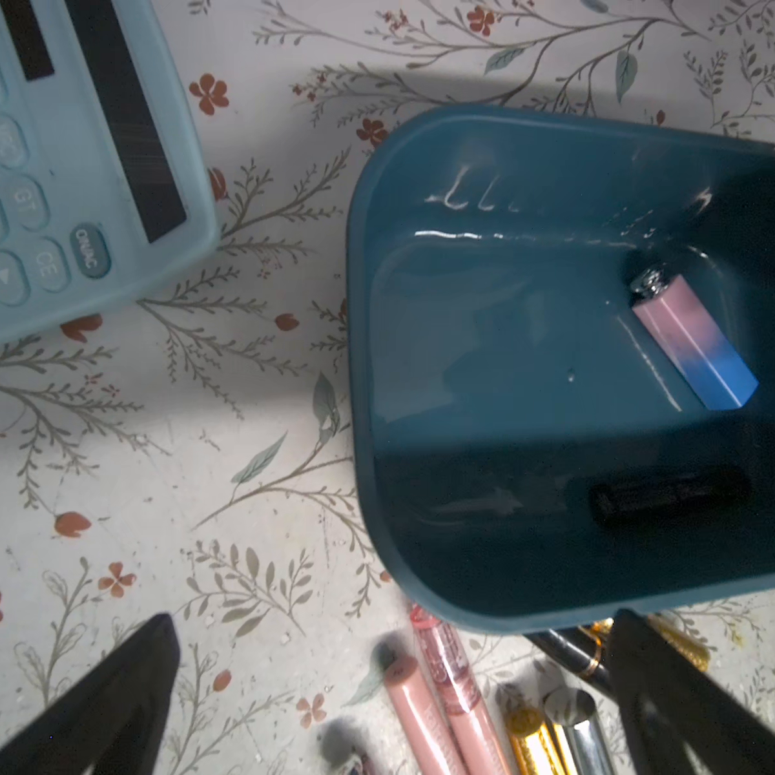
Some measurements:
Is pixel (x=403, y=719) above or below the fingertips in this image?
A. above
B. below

B

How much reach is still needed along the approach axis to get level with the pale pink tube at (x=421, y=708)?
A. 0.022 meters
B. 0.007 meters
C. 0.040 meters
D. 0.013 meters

C

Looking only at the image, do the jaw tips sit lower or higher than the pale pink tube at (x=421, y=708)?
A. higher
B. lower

A

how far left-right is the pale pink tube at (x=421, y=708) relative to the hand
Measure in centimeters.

1.3 centimeters to the right

